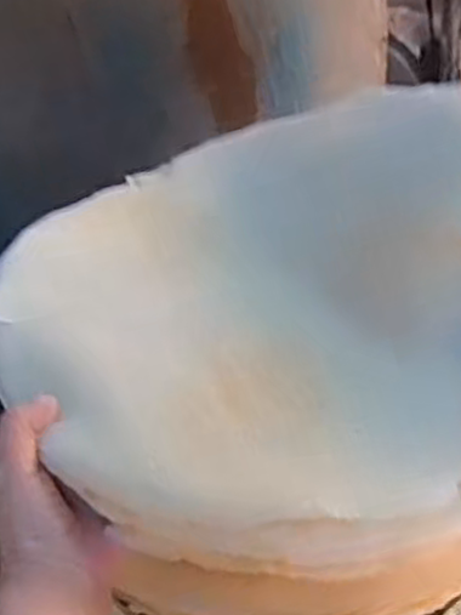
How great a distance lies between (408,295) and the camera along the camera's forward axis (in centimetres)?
50.9

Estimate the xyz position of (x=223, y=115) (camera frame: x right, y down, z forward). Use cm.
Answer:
(-0.7, -28.1, 129.0)

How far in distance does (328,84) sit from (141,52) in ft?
1.01

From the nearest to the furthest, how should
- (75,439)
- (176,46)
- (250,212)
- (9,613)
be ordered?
(9,613) < (75,439) < (250,212) < (176,46)

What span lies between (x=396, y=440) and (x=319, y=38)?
3.289 feet

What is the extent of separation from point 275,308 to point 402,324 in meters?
0.08

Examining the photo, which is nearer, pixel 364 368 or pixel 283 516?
pixel 283 516

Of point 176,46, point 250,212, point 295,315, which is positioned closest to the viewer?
point 295,315

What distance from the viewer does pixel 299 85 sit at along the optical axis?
1334mm

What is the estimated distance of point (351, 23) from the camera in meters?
1.36

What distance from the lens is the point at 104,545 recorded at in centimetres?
46.0

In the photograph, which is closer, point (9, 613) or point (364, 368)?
point (9, 613)

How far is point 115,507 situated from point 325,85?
1050mm

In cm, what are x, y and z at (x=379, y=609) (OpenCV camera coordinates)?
(8.7, 17.7, 48.4)

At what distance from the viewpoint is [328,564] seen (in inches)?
17.15

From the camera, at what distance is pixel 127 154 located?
1.34m

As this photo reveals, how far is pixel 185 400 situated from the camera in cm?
47.2

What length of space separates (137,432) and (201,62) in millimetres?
888

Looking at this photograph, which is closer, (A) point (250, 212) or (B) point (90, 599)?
(B) point (90, 599)

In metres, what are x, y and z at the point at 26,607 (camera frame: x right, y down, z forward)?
(-0.097, 0.144, 0.412)

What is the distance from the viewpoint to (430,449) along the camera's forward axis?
43.9cm

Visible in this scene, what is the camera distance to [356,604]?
47.8cm

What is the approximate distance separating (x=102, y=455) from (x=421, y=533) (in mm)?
170
